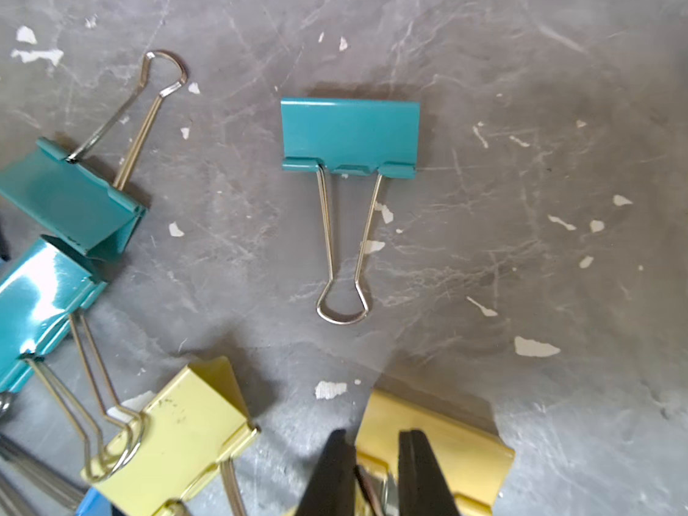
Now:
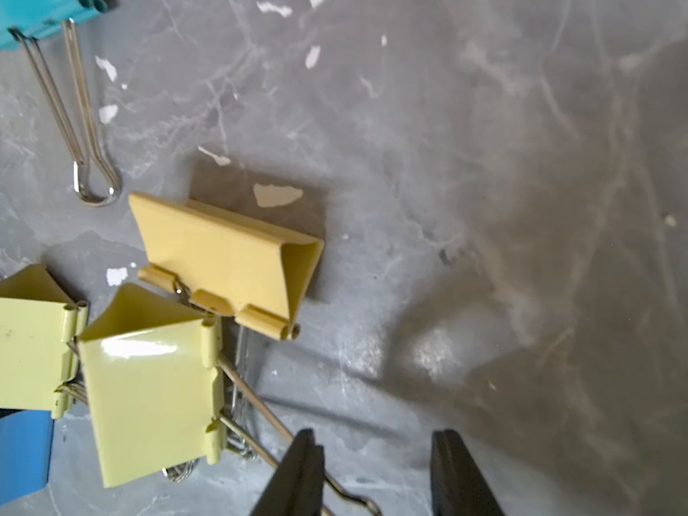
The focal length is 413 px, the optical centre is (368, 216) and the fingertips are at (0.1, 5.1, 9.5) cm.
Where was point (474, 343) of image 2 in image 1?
[677, 476]
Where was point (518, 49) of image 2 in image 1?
out of view
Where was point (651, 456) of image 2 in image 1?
out of view
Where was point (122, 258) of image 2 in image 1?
[345, 374]
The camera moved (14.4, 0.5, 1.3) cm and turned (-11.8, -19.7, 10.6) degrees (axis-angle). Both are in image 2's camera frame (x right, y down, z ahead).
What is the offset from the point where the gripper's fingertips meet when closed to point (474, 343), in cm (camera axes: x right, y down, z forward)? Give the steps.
Same point in image 1: (677, 476)
Lens distortion: small
Corrected for the turn = (677, 476) rotated by (11.8, 19.7, -10.6) degrees = (985, 361)
Disparity in x = 985 - 474 = 511 px
Pixels from centre = 985 - 368 = 617 px
Depth = (focal length * move right - pixels from centre * move ahead) / disparity = (413 * 14.4 - 617 * 1.3) / 511 = (5947.2 - 802.1) / 511 = 5145.1 / 511 = 10.1 cm
Right of the camera: about 2.6 cm
Down from the camera: about 2.9 cm
From the fingertips = (right, down, depth) - fingertips = (2.6, 2.9, 10.1) - (0.1, 5.1, 9.5) = (2.5, -2.2, 0.6) cm
Would closing now pinch that exact spot? no
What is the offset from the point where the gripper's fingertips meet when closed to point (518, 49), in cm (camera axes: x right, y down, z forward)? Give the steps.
Same point in image 1: out of view, so can't triangulate
Depth by eye: about 8.6 cm
Right of the camera: about 3.1 cm
Down from the camera: about -3.3 cm
From the fingertips = (right, down, depth) - fingertips = (3.1, -3.3, 8.6) - (0.1, 5.1, 9.5) = (3.0, -8.4, -0.9) cm
Would closing now pinch that exact spot? no
